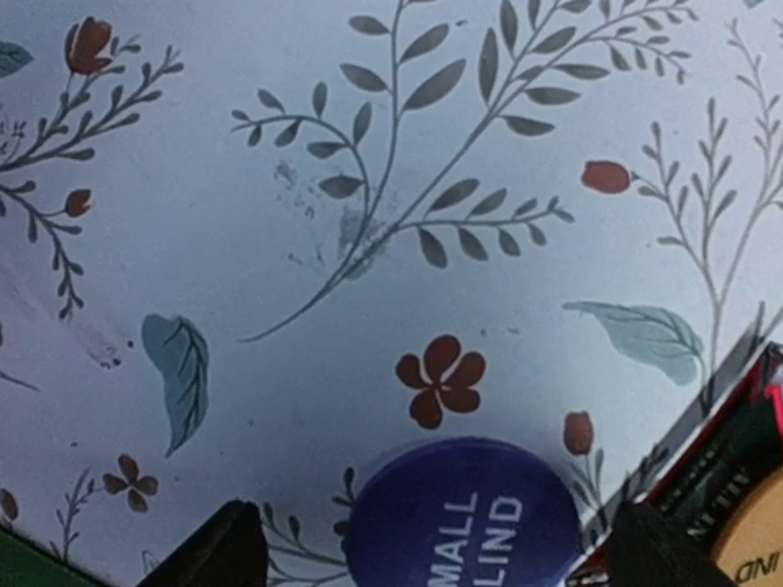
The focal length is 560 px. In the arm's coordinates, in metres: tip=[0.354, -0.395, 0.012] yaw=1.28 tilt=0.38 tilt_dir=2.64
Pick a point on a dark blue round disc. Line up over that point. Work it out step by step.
Dark blue round disc: pixel (463, 528)
Going straight down, the gripper lands at: (435, 522)
Gap right in the image ≈ 0.005 m
Gap up in the image ≈ -0.002 m
Image right, in the arm's axes = (cos(yaw), sin(yaw)) = (cos(1.28), sin(1.28)) = (0.287, 0.958)
Image up, in the arm's axes = (-sin(yaw), cos(yaw)) = (-0.958, 0.287)
Move = gap right × image right + gap up × image up = 0.005 × (0.287, 0.958) + (-0.002) × (-0.958, 0.287) = (0.003, 0.004) m
New position = tip + move = (0.354, -0.395) + (0.003, 0.004) = (0.357, -0.391) m
Distance to move = √(0.003² + 0.004²) = 0.005 m
Lined up already (within 0.02 m)? 0.005 < 0.02, so yes
